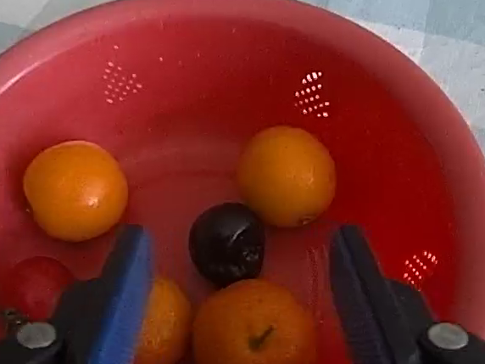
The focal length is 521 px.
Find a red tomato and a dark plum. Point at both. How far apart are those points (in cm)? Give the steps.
Red tomato: pixel (35, 286), depth ≈ 16.0 cm
Dark plum: pixel (226, 243), depth ≈ 17.0 cm
Offset in the image plane ≈ 6.7 cm
Depth offset = 17.0 − 16.0 = 1.0 cm
Straight-line distance = √(offset in the image plane² + depth offset²) = √(6.7² + 1.0²) = 6.8 cm
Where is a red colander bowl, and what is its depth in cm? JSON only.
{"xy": [401, 66], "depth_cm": 17.2}
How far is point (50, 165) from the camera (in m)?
0.18
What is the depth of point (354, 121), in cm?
18.7
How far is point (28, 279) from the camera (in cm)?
16.1
